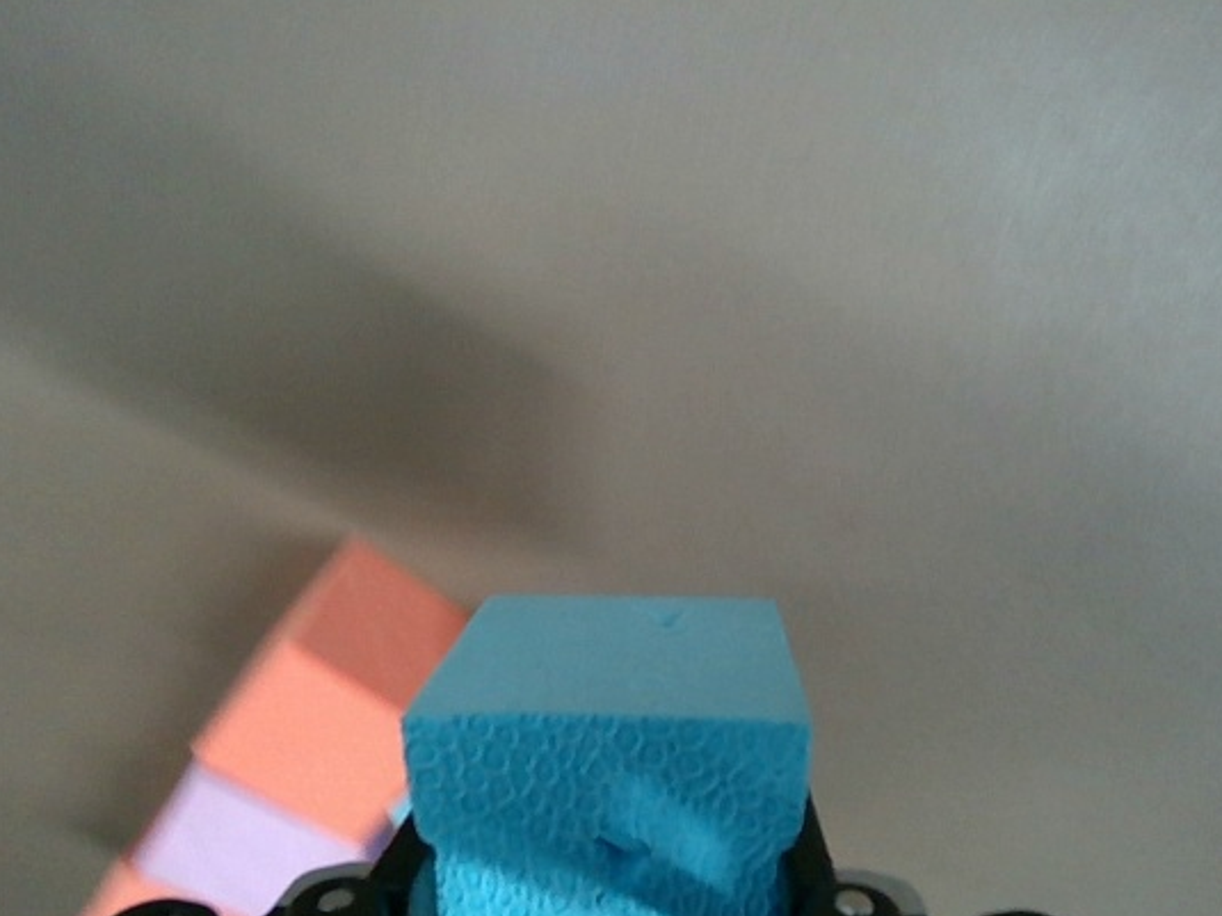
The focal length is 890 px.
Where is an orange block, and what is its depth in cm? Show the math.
Pixel: (309, 727)
Edges: (276, 802), (423, 585)
Size in the image = √((423 − 276)² + (802 − 585)²) = 262 px
True size ≈ 8.4 cm
Depth = focal length × true size / size in the image = 890 × 8.4 / 262 = 28.5 cm
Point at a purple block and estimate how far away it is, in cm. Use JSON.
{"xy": [222, 846], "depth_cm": 29.7}
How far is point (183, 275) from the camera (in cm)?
26.7
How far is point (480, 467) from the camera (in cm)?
29.7
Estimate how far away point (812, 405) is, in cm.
28.5
